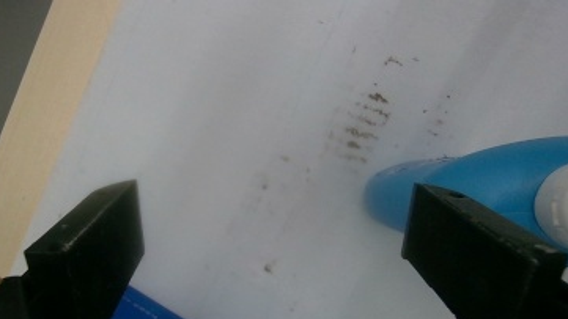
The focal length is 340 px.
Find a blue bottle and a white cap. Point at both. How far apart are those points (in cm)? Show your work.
Blue bottle: pixel (499, 175), depth ≈ 13.3 cm
White cap: pixel (553, 206), depth ≈ 11.5 cm
Offset in the image plane ≈ 1.2 cm
Depth offset = 13.3 - 11.5 = 1.8 cm
Straight-line distance = √(offset in the image plane² + depth offset²) = √(1.2² + 1.8²) = 2.2 cm
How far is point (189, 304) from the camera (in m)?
0.331
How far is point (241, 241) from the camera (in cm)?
32.0
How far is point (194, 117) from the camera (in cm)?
32.6
